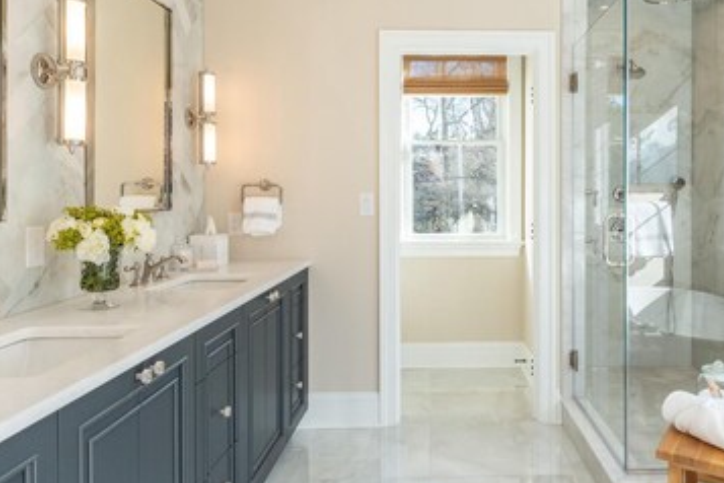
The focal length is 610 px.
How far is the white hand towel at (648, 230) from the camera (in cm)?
303.5
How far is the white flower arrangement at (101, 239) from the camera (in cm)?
187.6
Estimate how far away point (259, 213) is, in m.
3.154
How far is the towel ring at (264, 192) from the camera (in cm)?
324.0
